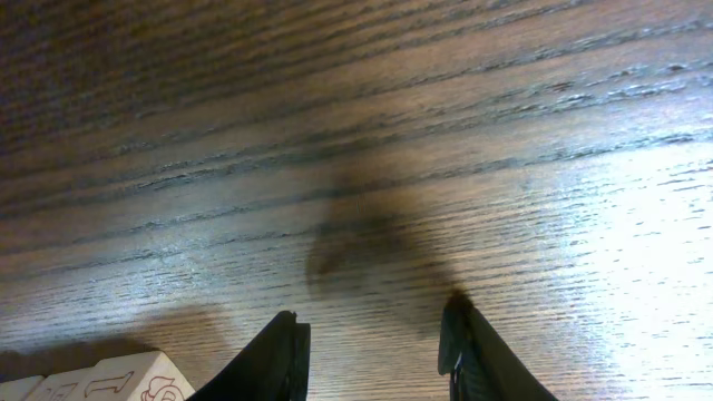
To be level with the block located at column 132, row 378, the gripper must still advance 9 mm.
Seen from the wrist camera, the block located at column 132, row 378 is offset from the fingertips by 71 mm to the left.
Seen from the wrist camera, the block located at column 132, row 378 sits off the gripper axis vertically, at 30 mm down.
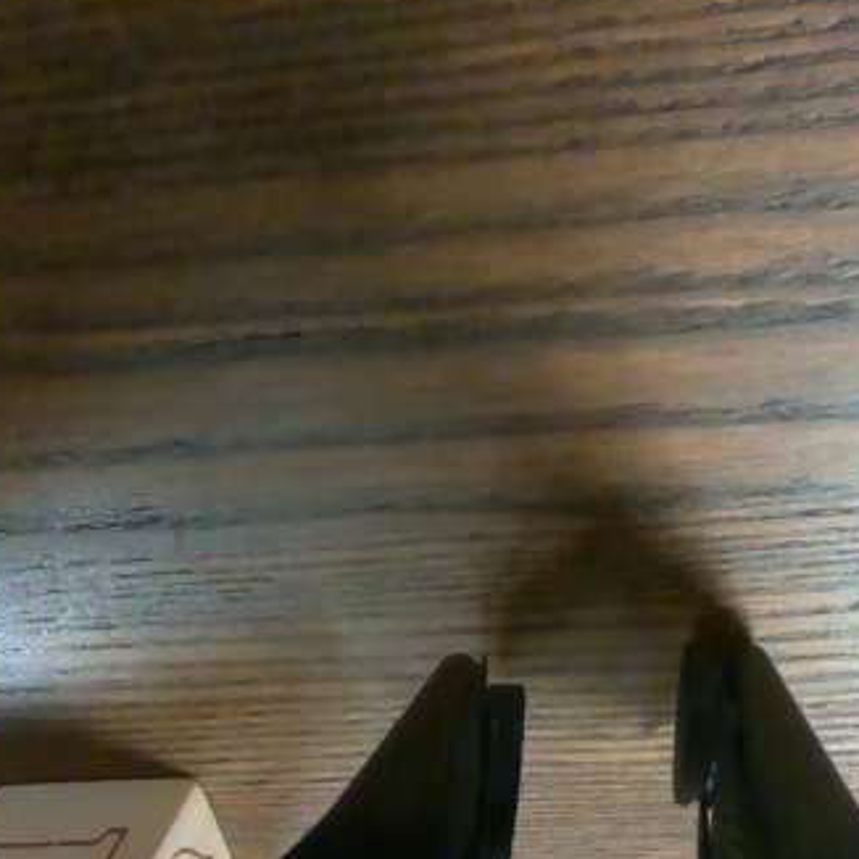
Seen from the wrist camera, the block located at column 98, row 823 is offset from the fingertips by 56 mm to the left.
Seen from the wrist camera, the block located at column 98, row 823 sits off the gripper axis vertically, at 23 mm down.
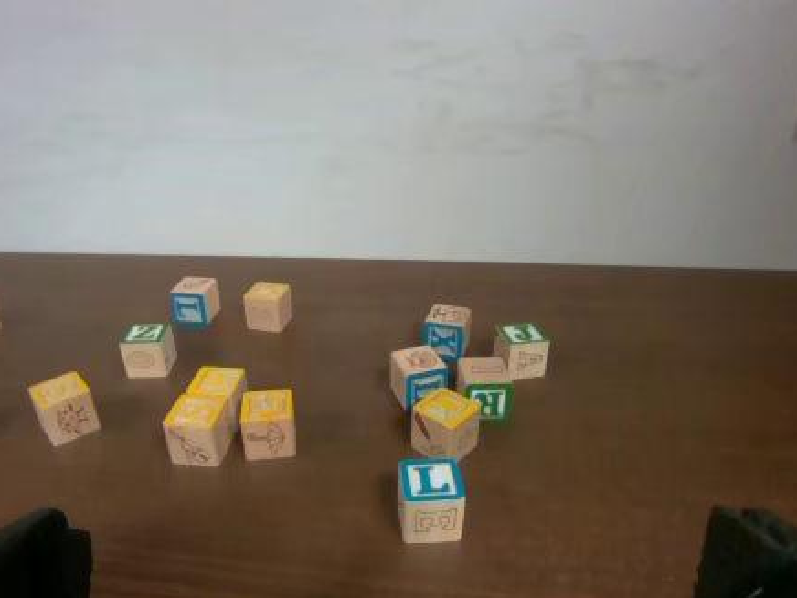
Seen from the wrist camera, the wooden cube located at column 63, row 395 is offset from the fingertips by 194 mm to the left.
